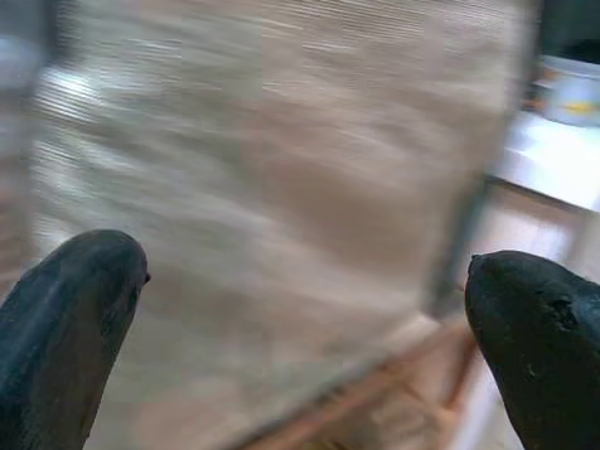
point column 54, row 98 camera depth - 225 mm.
point column 56, row 189 camera depth - 242 mm.
point column 61, row 47 camera depth - 219 mm.
point column 525, row 369 camera depth - 87 mm.
point column 518, row 282 camera depth - 85 mm.
point column 110, row 102 camera depth - 241 mm.
point column 106, row 139 depth from viewpoint - 247 mm.
estimated 3D distance, point column 110, row 102 to point column 56, row 189 - 50 mm.
